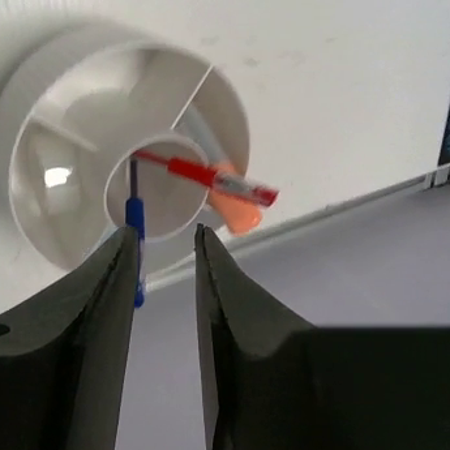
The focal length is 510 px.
- how far is the round white divided bowl located at (103, 93) off the gripper centerline, left or right? Report lengths in cm. Roughly is fine. Digits only. Count right as positive.
= -5
- How far does the arm still need to advance before the fingertips are even with the round white divided bowl located at (103, 93)? Report lengths in cm. Roughly is fine. Digits only.
= 17
